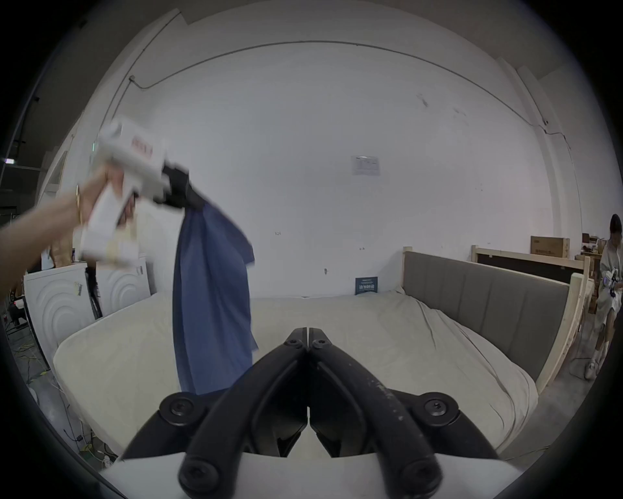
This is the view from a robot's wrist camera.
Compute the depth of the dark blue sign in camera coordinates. roughly 133.2 cm
